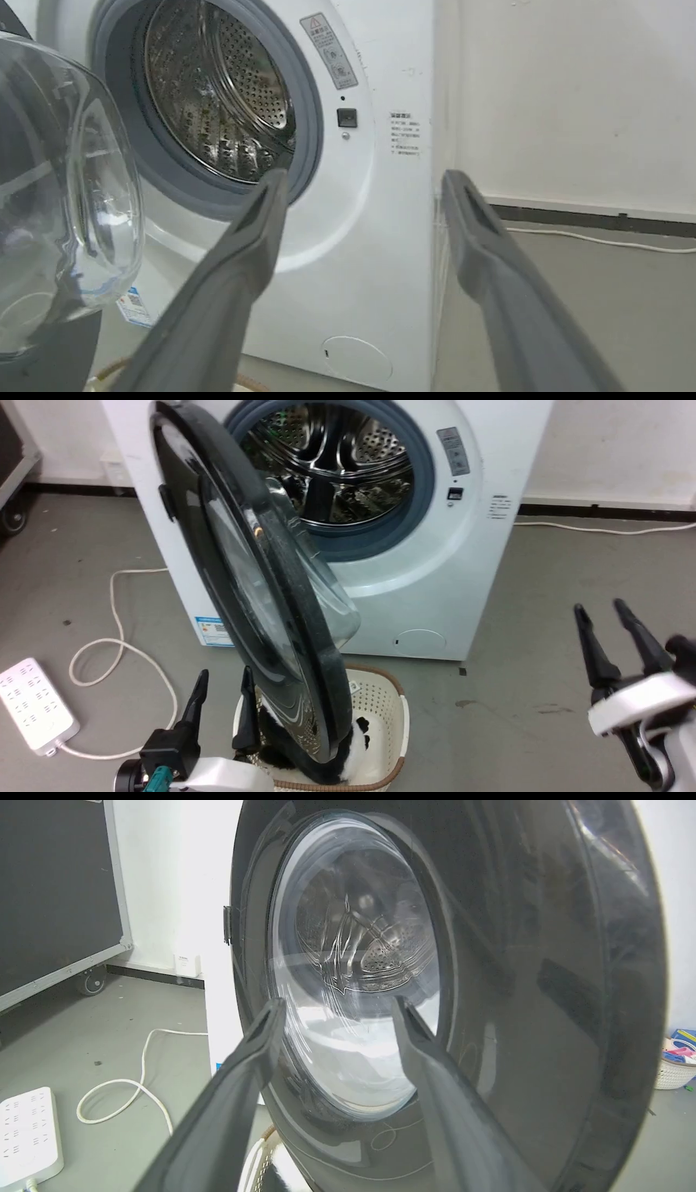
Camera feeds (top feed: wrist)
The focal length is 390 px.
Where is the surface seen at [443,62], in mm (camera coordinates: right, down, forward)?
(91, -127, 354)

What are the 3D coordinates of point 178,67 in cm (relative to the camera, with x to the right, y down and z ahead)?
(-27.9, -21.1, 61.6)

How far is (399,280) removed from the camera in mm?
488

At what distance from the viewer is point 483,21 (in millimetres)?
764

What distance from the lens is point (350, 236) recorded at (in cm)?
47.4

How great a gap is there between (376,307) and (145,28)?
19.54 inches

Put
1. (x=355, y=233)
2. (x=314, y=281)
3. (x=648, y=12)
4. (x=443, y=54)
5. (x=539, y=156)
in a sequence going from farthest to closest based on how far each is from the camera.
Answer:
1. (x=539, y=156)
2. (x=648, y=12)
3. (x=314, y=281)
4. (x=355, y=233)
5. (x=443, y=54)

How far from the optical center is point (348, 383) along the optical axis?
2.224ft

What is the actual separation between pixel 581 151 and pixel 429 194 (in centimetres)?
62.6

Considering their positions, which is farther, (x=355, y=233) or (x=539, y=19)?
(x=539, y=19)

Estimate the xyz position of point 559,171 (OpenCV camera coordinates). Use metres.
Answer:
(0.493, -0.059, 0.881)

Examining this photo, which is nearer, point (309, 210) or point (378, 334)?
point (309, 210)

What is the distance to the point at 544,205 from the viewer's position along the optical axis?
0.931 metres

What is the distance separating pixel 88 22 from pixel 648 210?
1.123m

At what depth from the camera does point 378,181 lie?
421mm

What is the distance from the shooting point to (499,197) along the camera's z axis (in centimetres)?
96.4

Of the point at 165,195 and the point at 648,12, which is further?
the point at 648,12

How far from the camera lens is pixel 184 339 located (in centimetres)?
6.7

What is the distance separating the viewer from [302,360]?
657mm

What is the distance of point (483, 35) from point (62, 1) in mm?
730

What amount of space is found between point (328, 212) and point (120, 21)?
0.349 meters

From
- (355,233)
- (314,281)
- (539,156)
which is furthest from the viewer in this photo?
(539,156)

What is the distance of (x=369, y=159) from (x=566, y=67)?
58.9 cm
